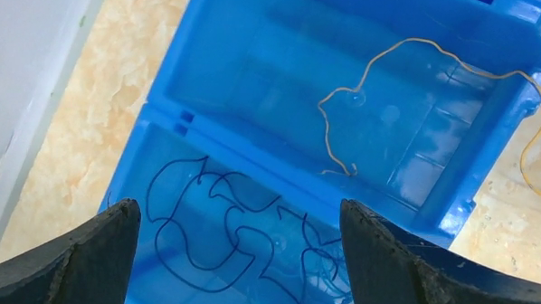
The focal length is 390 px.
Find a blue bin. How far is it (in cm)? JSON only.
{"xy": [304, 4], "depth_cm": 35.7}
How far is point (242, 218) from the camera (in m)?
0.383
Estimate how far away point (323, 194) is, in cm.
24.9
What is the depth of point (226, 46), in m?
0.330
